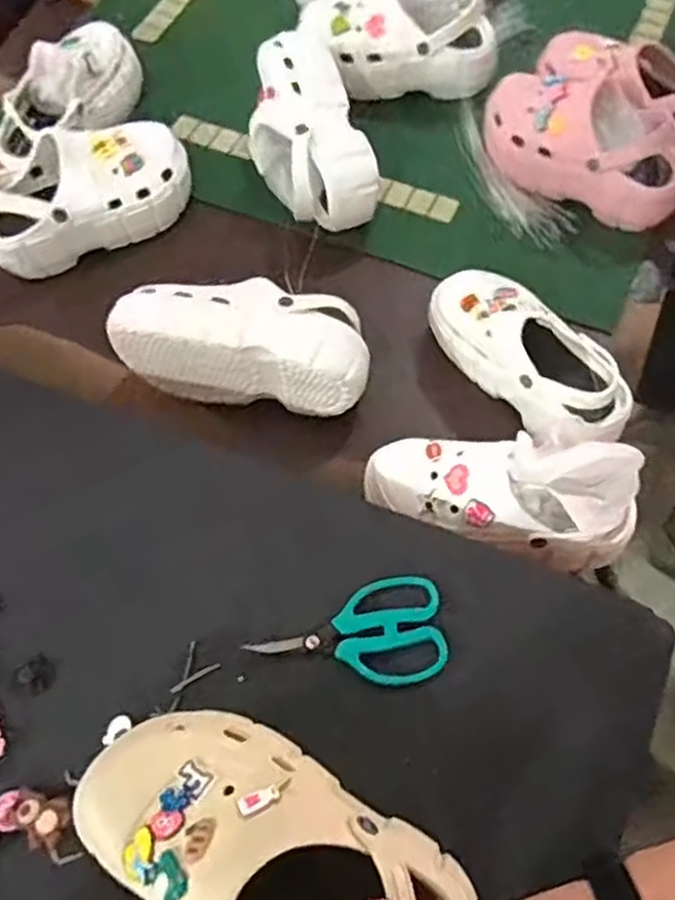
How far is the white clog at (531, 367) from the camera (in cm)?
75.6
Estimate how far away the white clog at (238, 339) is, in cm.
75.5
